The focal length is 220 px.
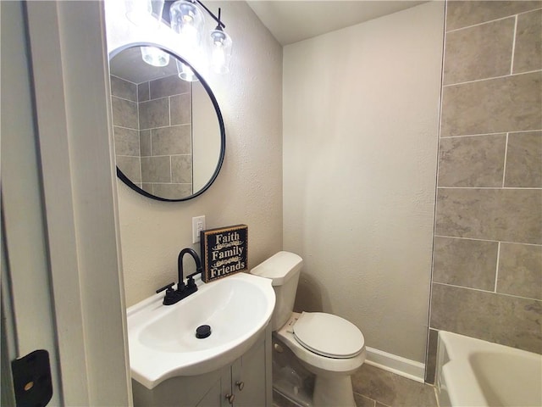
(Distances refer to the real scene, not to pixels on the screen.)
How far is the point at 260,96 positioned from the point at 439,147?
1149mm

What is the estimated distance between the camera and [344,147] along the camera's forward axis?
5.16ft

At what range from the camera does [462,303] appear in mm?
1287

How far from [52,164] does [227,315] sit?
0.93 metres

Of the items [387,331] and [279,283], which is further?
[387,331]

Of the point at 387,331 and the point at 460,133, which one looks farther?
the point at 387,331

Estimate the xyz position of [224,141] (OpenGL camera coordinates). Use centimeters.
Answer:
(-25, 34, -121)

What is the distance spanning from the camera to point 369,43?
1.45 m

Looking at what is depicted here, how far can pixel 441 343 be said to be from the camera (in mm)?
1317

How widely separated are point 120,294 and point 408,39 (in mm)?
1863

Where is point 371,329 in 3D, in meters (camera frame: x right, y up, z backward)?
(0.72, -0.90, -1.59)

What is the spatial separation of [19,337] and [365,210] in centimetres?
161

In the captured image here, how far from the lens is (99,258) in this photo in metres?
0.33

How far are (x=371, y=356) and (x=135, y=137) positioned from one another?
1988mm

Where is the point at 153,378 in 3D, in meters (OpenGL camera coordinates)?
(-0.29, -0.44, -0.55)

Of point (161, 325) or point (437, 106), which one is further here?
point (437, 106)

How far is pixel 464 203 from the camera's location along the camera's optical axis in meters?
1.25

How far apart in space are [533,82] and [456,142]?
38cm

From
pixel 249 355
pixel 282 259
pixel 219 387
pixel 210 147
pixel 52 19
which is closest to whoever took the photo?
pixel 52 19

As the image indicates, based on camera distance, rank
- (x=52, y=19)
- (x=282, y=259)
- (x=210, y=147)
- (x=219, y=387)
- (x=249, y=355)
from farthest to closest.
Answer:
(x=282, y=259) → (x=210, y=147) → (x=249, y=355) → (x=219, y=387) → (x=52, y=19)

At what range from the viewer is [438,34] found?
128cm

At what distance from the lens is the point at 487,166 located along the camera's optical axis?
1188 mm

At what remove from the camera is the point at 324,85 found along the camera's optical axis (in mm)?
1600
